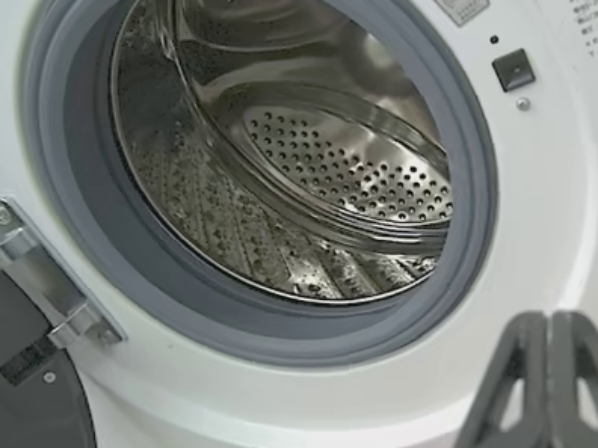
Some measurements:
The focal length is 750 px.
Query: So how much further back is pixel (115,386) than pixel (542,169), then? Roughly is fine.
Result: 9 inches
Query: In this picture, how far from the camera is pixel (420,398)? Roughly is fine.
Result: 24 inches
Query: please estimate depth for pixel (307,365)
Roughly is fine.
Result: 25 inches
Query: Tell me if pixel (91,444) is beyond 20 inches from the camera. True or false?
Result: true
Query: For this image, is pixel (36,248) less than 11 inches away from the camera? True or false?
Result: false
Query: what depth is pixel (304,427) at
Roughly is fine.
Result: 27 inches
